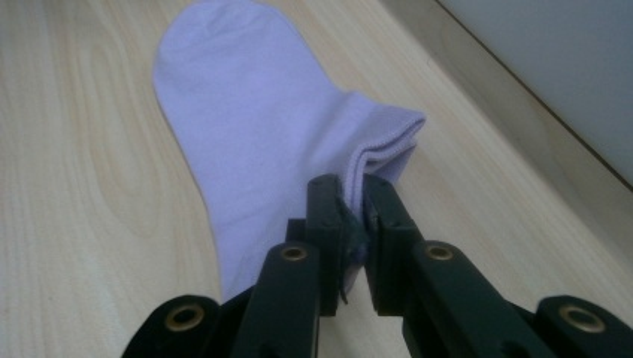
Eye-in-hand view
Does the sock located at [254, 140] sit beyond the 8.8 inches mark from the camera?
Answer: nope
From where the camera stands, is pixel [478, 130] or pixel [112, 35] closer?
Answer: pixel [478, 130]
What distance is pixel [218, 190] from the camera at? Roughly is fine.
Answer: 6 inches
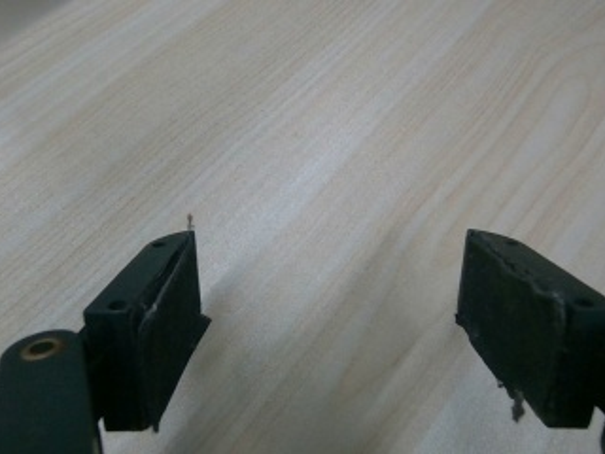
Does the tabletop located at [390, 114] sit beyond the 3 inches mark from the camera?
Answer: yep
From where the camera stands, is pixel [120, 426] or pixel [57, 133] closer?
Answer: pixel [120, 426]
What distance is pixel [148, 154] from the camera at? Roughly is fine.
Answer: 5 inches
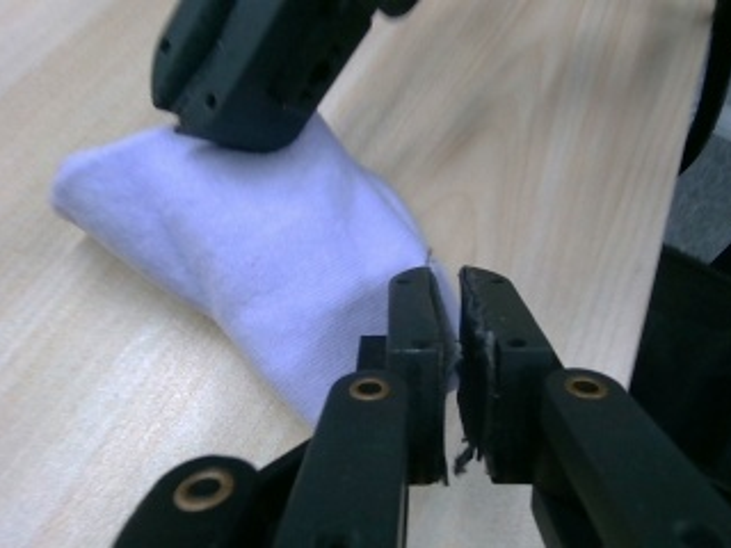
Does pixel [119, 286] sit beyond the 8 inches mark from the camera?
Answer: nope
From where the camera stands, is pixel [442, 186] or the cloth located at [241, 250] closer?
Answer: the cloth located at [241, 250]
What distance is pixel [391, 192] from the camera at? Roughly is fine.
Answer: 5 inches
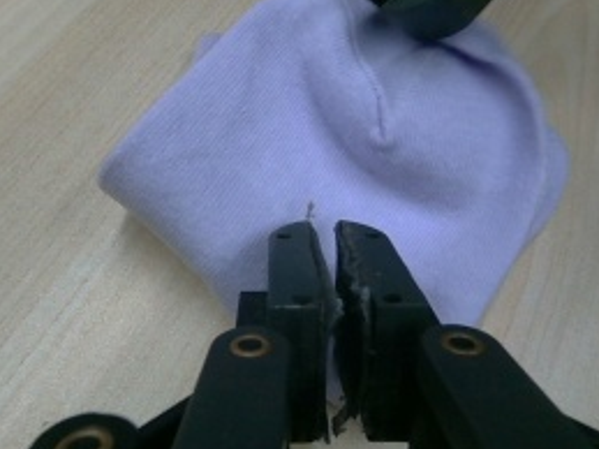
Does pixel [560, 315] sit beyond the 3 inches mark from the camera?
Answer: yep
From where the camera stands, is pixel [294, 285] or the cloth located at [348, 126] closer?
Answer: pixel [294, 285]
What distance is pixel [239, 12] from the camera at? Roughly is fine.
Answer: 6 inches
